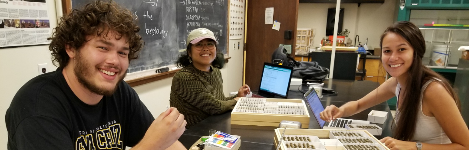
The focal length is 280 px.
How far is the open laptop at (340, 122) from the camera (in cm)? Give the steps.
Endpoints: (310, 88), (368, 123)
Real size: about 40.0 cm
Size in the image = sqrt((368 - 310)^2 + (123 - 88)^2) = 68 px
Distance from the camera = focal length * real size / size in the image = 280 * 40.0 / 68 = 164.7 cm
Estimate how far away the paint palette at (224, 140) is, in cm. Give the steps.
Endpoints: (207, 138), (236, 143)
Real size: about 12.9 cm
Size in the image = sqrt((236 - 207)^2 + (143 - 138)^2) = 29 px
Distance from the camera = focal length * real size / size in the image = 280 * 12.9 / 29 = 124.6 cm
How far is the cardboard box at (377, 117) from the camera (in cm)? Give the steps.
Endpoints: (367, 115), (386, 118)
Real size: about 11.9 cm
Size in the image = sqrt((386 - 367)^2 + (118 - 115)^2) = 19 px
Distance from the camera = focal length * real size / size in the image = 280 * 11.9 / 19 = 175.4 cm
